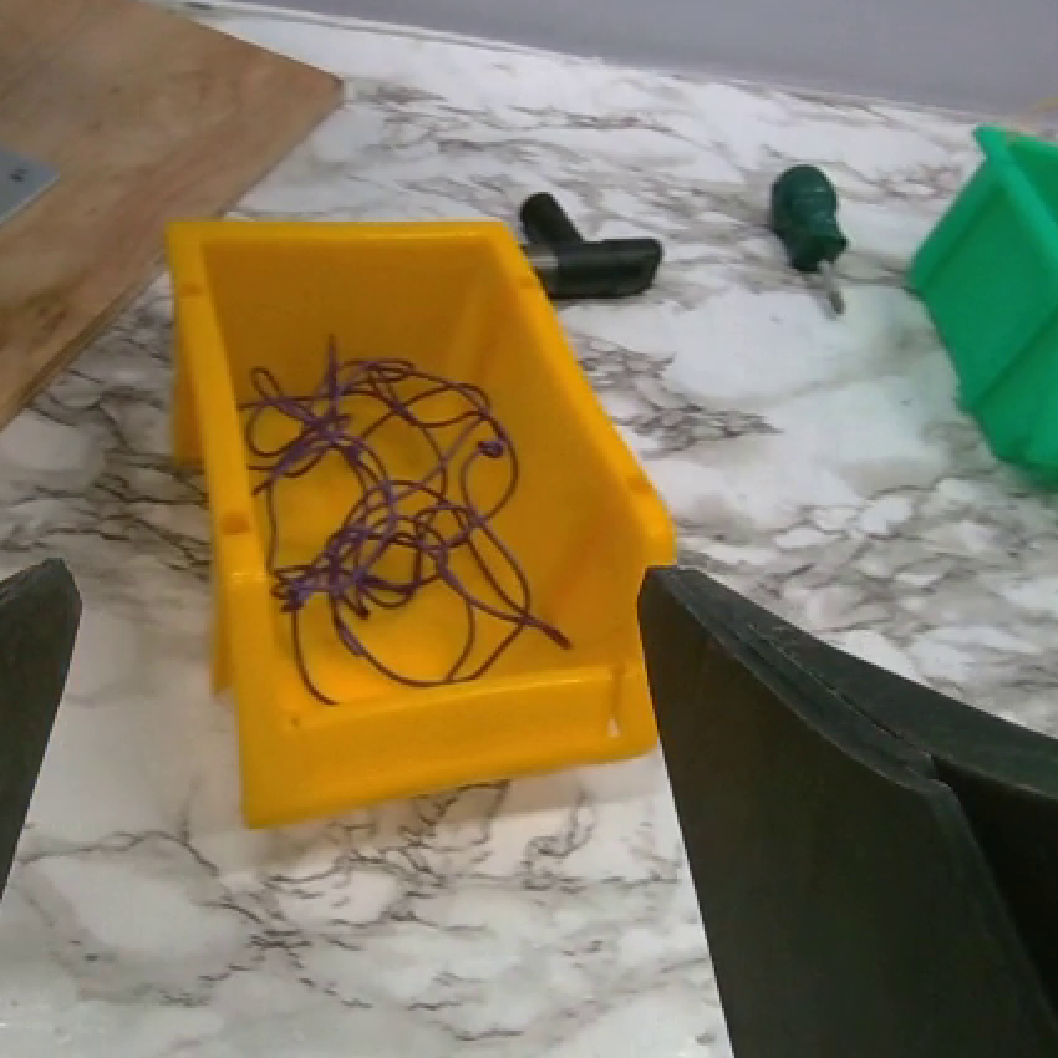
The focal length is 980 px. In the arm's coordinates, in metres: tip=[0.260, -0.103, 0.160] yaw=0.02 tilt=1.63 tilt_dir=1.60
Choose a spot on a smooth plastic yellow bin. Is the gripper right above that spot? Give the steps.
Smooth plastic yellow bin: pixel (439, 297)
Spot straight below the gripper: (274, 920)
Error right in the image ≈ 0.035 m
Error up in the image ≈ 0.197 m
Image right, in the arm's axes = (cos(yaw), sin(yaw)) = (cos(0.02), sin(0.02)) = (1.000, 0.020)
Image up, in the arm's axes = (-sin(yaw), cos(yaw)) = (-0.020, 1.000)
Move = error right × image right + error up × image up = 0.035 × (1.000, 0.020) + 0.197 × (-0.020, 1.000) = (0.031, 0.198) m
Target = tip + move = (0.260, -0.103) + (0.031, 0.198) = (0.291, 0.095) m
Distance to move = √(0.031² + 0.198²) = 0.200 m
Lined up (within 0.02 m)? 0.200 ≥ 0.02, so no
